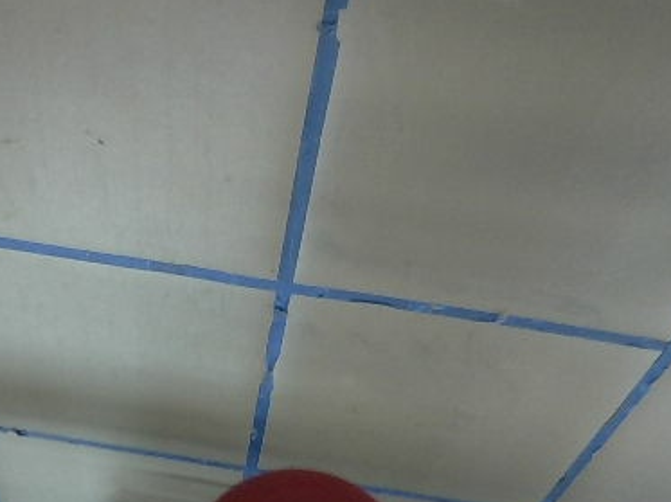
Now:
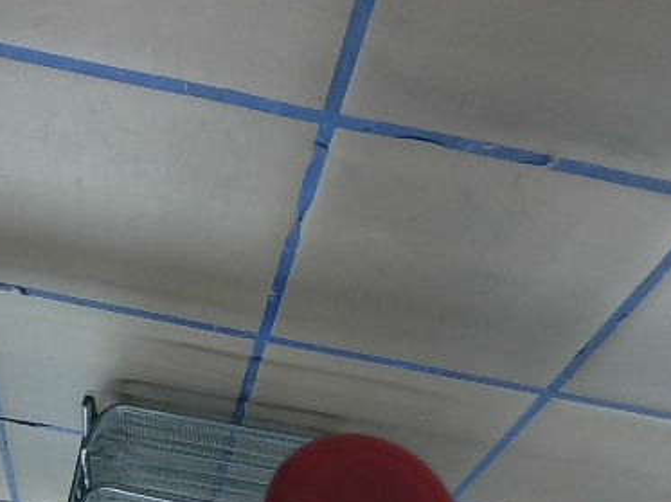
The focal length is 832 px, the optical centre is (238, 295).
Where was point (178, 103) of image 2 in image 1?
[143, 277]
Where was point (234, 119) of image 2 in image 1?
[196, 289]
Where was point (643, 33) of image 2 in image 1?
[566, 212]
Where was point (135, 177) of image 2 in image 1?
[111, 337]
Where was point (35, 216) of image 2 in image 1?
[23, 371]
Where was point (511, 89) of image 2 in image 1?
[451, 260]
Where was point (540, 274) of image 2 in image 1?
[508, 413]
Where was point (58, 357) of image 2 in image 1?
[58, 488]
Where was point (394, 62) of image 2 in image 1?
[337, 240]
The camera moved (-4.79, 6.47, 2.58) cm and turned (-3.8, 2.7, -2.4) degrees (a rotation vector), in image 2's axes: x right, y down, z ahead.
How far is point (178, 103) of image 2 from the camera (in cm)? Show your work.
Match in image 1: (143, 277)
Lens distortion: small
Without the rotation = (143, 277) rotated by (3.8, -2.7, 2.4) degrees = (105, 217)
Shift in y = 217 - 103 = 114 px
Pixels from centre = 217 - 295 = -78 px
Depth = (focal length * move down - pixels from centre * move ahead) / shift = (832 * 6.47 - (-78) * 2.58) / 114 = (5383.04 - (-201.24)) / 114 = 5584.28 / 114 = 49.0 cm
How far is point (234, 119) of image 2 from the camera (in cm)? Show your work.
Match in image 1: (196, 289)
Lens distortion: small
Without the rotation = (196, 289) rotated by (3.8, -2.7, 2.4) degrees = (158, 231)
Shift in y = 231 - 119 = 112 px
Pixels from centre = 231 - 295 = -64 px
Depth = (focal length * move down - pixels from centre * move ahead) / shift = (832 * 6.47 - (-64) * 2.58) / 112 = (5383.04 - (-165.12)) / 112 = 5548.16 / 112 = 49.5 cm
